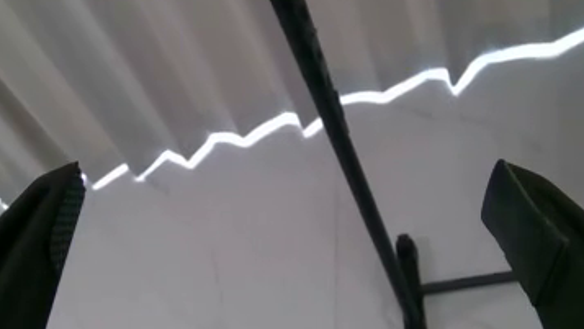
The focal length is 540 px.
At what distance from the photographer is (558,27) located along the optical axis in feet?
4.384

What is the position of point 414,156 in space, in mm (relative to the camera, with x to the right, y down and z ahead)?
(270, -16, 1235)

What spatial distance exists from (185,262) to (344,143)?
27.79 inches

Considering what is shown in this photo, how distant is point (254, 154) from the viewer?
1420 mm

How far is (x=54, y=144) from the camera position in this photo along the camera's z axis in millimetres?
1519

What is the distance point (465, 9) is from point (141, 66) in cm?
80.2

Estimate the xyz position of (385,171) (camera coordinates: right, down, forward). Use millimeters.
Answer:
(206, 17, 1236)

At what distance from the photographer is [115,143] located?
1.510 meters

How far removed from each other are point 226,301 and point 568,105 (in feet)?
2.736

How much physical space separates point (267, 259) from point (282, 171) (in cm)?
26.1

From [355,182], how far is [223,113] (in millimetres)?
814

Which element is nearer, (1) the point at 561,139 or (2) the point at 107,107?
(1) the point at 561,139

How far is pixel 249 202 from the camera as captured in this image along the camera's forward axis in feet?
4.317

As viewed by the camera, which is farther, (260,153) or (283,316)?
(260,153)

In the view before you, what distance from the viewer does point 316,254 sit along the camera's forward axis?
1149 mm

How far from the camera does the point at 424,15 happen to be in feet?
4.314

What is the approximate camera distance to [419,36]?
4.444 ft

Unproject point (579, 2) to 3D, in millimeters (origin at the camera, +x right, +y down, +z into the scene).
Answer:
(656, -370, 1313)

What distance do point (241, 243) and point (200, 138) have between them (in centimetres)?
40.0

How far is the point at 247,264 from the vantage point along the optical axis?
119.3 centimetres

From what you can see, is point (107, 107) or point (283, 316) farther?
point (107, 107)
